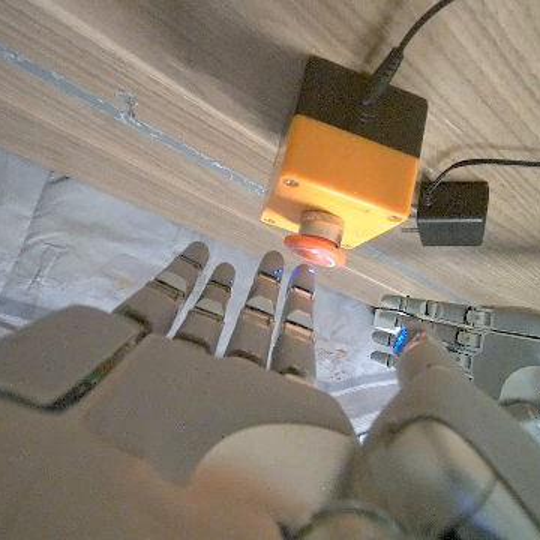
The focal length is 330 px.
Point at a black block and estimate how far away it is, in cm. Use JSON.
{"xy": [453, 216], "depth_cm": 24.5}
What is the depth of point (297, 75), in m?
0.191
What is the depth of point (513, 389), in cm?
31.7
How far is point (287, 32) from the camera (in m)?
0.167
